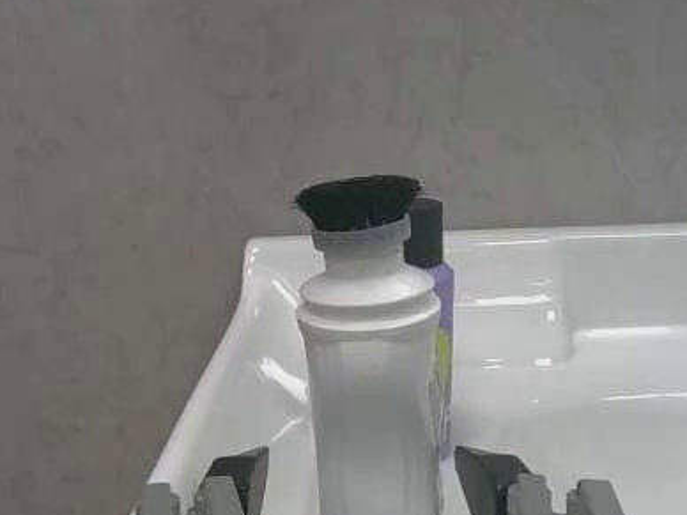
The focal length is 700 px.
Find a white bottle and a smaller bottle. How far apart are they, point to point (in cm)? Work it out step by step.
White bottle: pixel (370, 308), depth ~ 18.0 cm
Smaller bottle: pixel (425, 213), depth ~ 30.3 cm
Offset across the image ~ 5.2 cm
Depth offset = 30.3 - 18.0 = 12.3 cm
Total distance = sqrt(offset across the image**2 + depth offset**2) = sqrt(5.2**2 + 12.3**2) = 13.4 cm
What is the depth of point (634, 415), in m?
0.40
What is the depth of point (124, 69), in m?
0.47
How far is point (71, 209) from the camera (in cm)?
50.4
